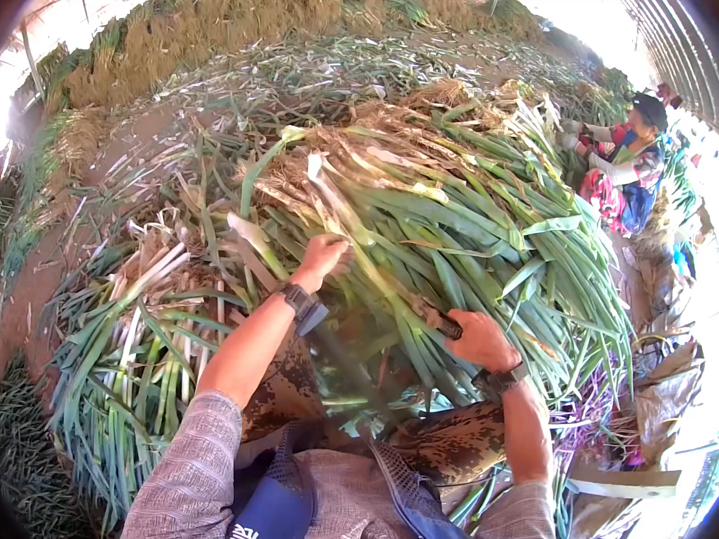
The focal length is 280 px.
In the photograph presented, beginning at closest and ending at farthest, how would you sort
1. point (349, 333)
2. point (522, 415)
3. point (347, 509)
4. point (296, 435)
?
point (347, 509), point (522, 415), point (296, 435), point (349, 333)

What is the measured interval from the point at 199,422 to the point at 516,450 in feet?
1.425

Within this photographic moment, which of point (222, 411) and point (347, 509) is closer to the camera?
point (347, 509)

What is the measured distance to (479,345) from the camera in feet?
1.312

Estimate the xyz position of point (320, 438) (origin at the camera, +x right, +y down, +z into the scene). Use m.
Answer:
(-0.071, 0.307, 0.429)

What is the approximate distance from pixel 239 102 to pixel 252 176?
42.50 inches

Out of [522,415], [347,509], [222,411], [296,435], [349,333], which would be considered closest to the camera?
[347,509]

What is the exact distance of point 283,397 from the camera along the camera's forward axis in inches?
18.69

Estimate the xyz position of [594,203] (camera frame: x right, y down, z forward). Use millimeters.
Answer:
(1115, -318, 928)

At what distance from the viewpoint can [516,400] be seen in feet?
1.115

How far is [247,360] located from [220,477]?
17.6 centimetres

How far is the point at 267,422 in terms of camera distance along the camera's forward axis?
45.3cm

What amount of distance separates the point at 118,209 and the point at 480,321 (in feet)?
5.304

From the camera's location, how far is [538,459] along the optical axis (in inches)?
10.68

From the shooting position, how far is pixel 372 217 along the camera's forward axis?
2.029 feet

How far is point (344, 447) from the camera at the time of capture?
387mm

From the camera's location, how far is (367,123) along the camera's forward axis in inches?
28.04

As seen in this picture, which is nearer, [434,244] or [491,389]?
[491,389]

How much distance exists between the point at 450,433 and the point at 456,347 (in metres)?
0.171

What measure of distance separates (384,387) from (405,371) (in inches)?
2.33

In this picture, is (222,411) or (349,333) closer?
(222,411)

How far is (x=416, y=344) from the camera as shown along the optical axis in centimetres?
54.4

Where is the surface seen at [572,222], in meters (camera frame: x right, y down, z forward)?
(0.486, -0.110, 0.488)
